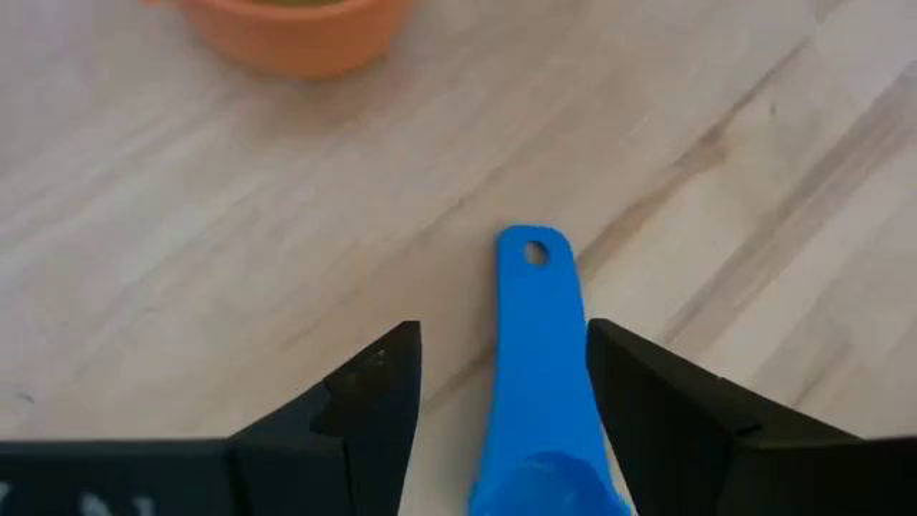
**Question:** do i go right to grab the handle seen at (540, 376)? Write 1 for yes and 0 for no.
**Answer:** 1

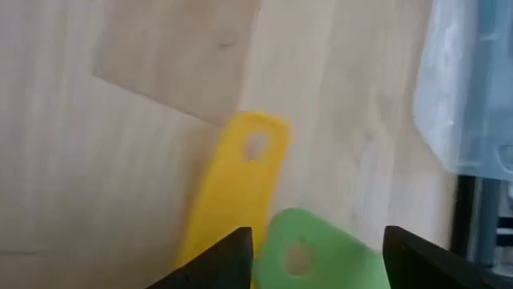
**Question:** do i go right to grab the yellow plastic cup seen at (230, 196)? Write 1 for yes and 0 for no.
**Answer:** 0

